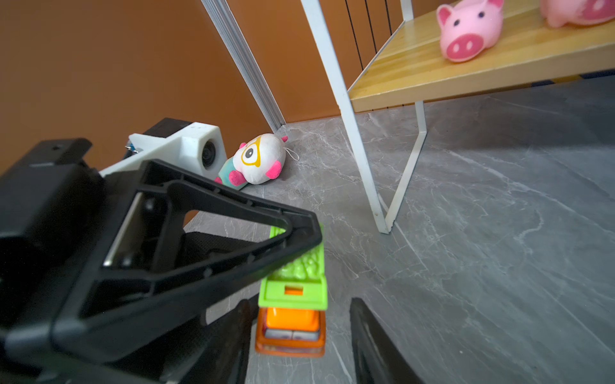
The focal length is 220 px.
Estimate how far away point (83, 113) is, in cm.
42.2
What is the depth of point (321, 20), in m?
0.147
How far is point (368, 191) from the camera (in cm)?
22.9
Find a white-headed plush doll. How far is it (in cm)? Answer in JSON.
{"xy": [255, 165], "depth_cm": 43.3}
